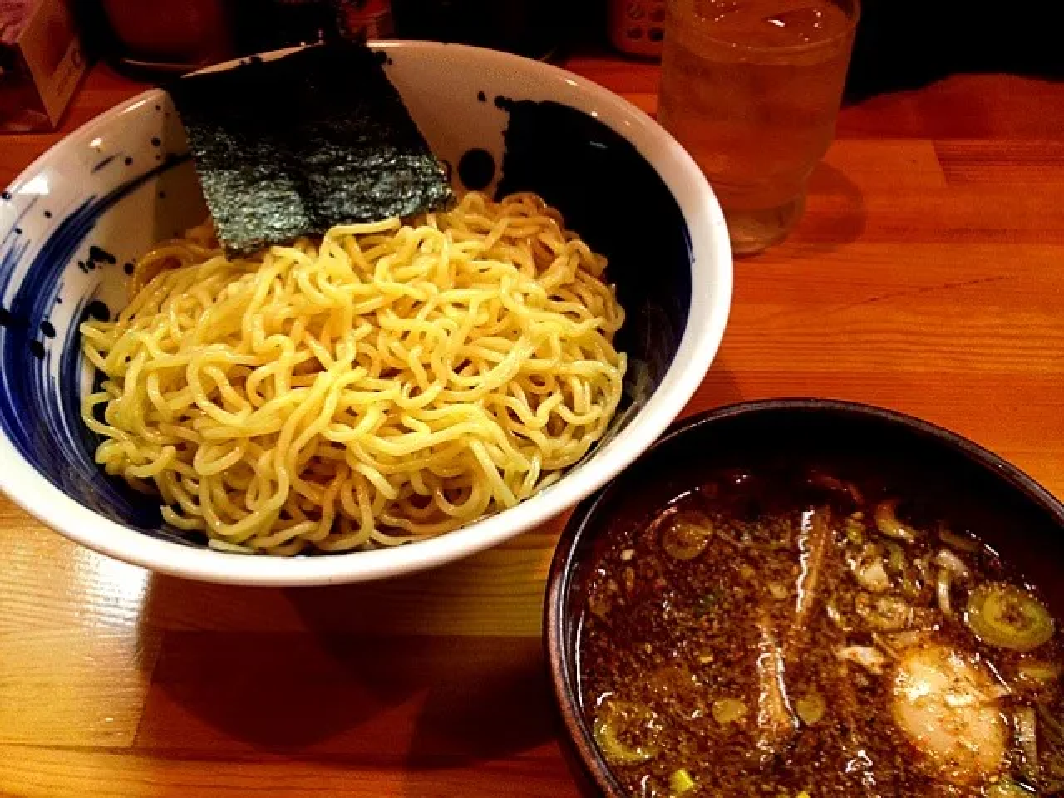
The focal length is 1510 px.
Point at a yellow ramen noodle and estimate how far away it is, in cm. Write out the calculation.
Location: (356, 378)
Edges: (87, 423), (620, 323)
Span in the image = √((620 - 87)² + (423 - 323)²) = 542 px
Physical span ≈ 15.4 cm
Depth = focal length · physical span / span in the image = 1510 · 15.4 / 542 = 42.9 cm
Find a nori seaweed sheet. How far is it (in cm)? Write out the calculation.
Location: (305, 145)
Edges: (188, 135), (438, 162)
Span in the image = √((438 - 188)² + (162 - 135)²) = 251 px
Physical span ≈ 7.8 cm
Depth = focal length · physical span / span in the image = 1510 · 7.8 / 251 = 46.9 cm
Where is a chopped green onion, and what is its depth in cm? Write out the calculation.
Location: (1008, 617)
Edges: (968, 602), (1051, 634)
Span in the image = √((1051 - 968)² + (634 - 602)²) = 89 px
Physical span ≈ 2.3 cm
Depth = focal length · physical span / span in the image = 1510 · 2.3 / 89 = 39.0 cm
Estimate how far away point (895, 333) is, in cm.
50.7
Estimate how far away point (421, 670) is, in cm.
42.1
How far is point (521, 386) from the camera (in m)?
0.436
